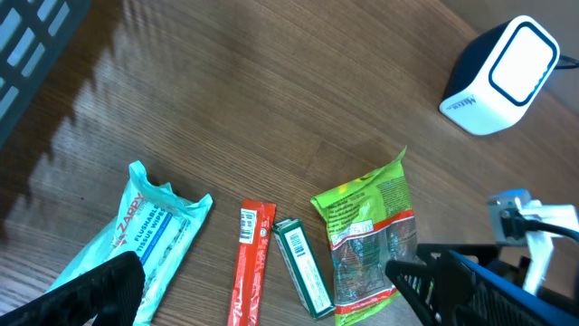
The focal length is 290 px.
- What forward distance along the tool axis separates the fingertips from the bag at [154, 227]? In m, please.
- About 0.122 meters.
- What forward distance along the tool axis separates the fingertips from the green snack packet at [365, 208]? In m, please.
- About 0.182 meters.
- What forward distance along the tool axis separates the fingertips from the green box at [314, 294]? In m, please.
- About 0.124 meters.
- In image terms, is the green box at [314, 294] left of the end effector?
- No.
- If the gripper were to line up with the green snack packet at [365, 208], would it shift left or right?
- Right!
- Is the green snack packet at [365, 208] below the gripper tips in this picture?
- No.
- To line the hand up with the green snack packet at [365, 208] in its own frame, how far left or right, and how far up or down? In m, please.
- Move 0.077 meters right and 0.103 meters down.
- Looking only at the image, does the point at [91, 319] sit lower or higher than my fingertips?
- In the image, the point at [91, 319] appears lower than the fingertips.
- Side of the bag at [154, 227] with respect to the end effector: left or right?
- The bag at [154, 227]? left.
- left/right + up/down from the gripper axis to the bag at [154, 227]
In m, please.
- It's 0.112 meters left and 0.082 meters down in the gripper's frame.
